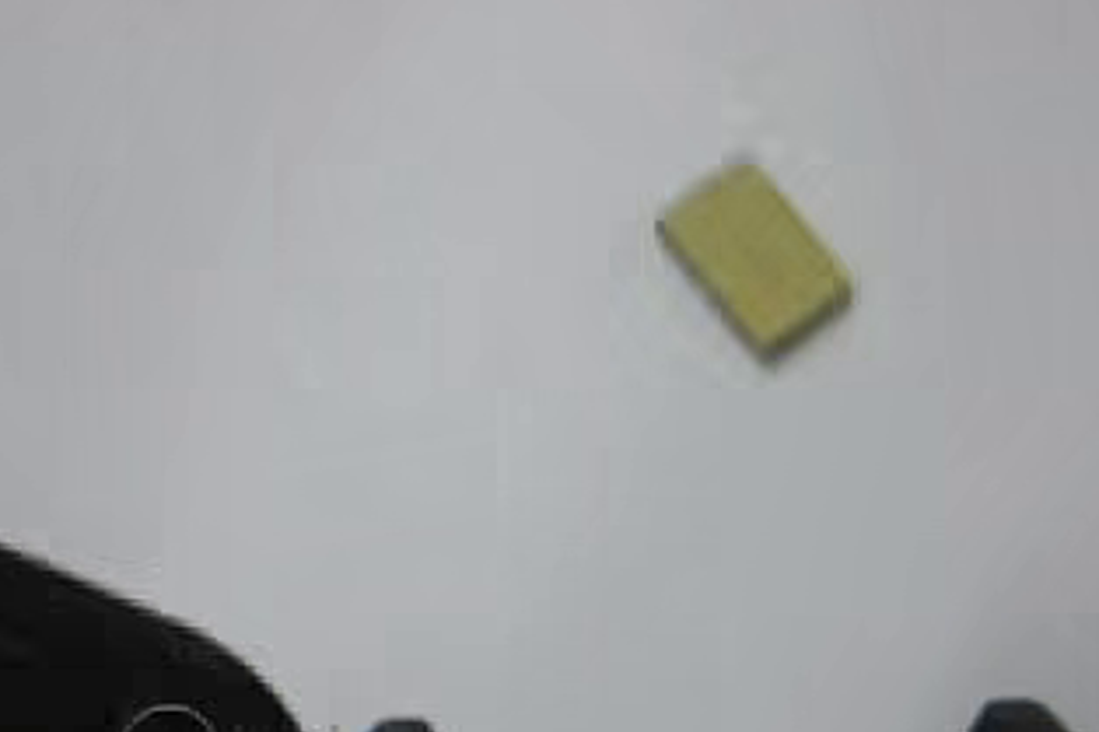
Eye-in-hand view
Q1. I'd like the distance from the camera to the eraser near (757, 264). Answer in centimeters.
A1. 30.0 cm

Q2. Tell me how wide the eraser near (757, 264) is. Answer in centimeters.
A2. 2.2 cm

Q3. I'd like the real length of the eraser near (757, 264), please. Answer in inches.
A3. 1.3 in

